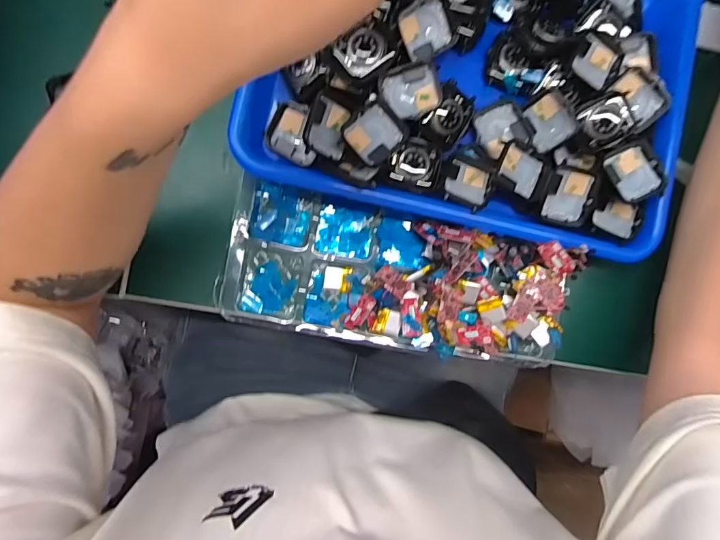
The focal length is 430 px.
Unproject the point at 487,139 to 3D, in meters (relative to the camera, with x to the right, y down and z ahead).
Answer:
(0.098, -0.100, 0.332)

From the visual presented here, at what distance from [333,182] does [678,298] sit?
25.8 centimetres

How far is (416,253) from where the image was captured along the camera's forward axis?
0.338 meters

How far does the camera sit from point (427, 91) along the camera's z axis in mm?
309

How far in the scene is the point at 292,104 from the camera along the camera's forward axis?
30.5cm

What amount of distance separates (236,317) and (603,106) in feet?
1.009

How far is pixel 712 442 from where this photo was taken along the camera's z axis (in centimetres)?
23.0

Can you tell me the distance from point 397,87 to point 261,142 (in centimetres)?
10.5

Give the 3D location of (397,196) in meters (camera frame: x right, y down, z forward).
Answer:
(0.026, -0.052, 0.303)

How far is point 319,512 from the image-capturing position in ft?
0.814

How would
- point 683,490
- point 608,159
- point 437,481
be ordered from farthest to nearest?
point 608,159 > point 437,481 > point 683,490

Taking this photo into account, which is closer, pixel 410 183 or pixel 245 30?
pixel 245 30

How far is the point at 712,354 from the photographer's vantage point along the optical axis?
10.60 inches

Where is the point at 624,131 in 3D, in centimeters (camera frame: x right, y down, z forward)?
(19.4, -10.2, 31.8)

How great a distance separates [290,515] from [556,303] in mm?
231

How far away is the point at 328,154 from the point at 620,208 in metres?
0.228

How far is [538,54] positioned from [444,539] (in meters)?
0.335

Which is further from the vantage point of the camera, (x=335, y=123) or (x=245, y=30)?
(x=335, y=123)

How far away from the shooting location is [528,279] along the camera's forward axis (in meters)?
0.332

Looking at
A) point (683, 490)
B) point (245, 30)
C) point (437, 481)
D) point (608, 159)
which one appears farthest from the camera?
point (608, 159)

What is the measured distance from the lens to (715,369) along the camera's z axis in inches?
10.36

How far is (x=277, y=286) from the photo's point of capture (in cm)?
32.9

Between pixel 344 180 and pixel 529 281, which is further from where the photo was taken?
pixel 529 281
